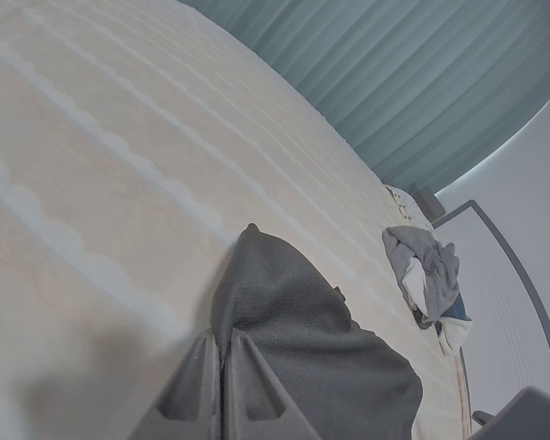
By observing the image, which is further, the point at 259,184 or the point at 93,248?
the point at 259,184

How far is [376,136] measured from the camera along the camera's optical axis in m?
1.455

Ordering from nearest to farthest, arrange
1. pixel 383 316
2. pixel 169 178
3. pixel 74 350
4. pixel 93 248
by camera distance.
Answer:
1. pixel 74 350
2. pixel 93 248
3. pixel 169 178
4. pixel 383 316

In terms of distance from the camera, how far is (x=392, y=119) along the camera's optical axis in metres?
1.368

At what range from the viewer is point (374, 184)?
39.04 inches

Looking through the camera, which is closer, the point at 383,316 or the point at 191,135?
the point at 191,135

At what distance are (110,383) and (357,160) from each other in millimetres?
1141

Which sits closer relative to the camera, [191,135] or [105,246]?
[105,246]

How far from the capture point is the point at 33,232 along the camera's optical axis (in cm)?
6.2

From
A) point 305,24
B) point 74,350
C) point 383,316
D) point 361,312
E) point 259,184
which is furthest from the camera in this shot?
point 305,24

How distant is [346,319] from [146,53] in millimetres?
386

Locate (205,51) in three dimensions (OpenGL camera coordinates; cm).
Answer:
(-13.3, 37.4, -40.1)

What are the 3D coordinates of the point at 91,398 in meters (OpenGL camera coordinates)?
(-0.066, -0.072, -0.052)

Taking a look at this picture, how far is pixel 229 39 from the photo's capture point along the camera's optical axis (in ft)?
2.503

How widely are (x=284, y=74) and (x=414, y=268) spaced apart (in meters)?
1.348

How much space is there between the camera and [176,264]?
0.378ft

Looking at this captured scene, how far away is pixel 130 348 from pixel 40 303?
0.044 metres

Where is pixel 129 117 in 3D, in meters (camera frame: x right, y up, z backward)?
(-0.114, 0.086, -0.144)

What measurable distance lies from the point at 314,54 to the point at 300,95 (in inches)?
18.17

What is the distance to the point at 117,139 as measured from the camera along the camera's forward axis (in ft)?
0.408

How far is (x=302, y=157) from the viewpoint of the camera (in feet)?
1.285

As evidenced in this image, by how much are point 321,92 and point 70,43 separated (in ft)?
4.784

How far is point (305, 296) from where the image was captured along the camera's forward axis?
155mm
